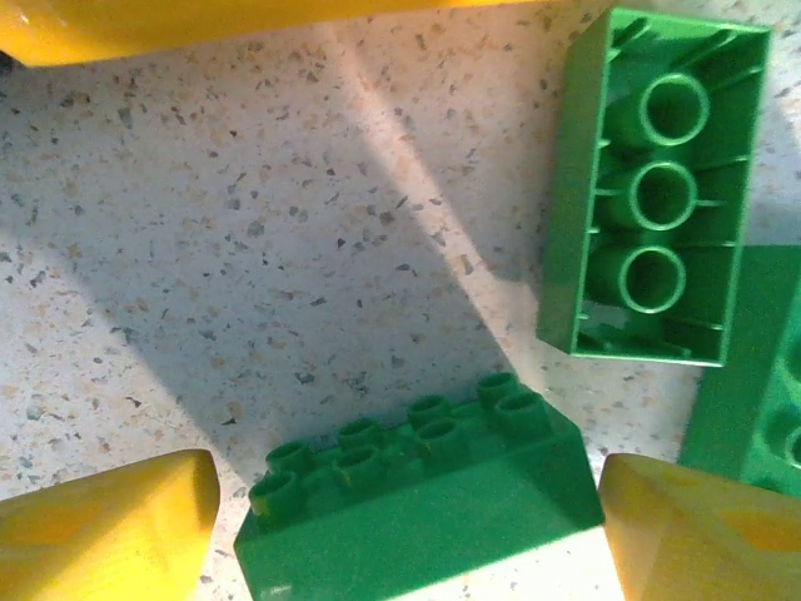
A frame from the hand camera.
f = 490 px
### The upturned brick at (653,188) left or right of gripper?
right

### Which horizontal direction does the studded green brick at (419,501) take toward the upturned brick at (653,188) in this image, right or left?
right

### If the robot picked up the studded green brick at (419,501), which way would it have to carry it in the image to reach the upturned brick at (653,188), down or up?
up

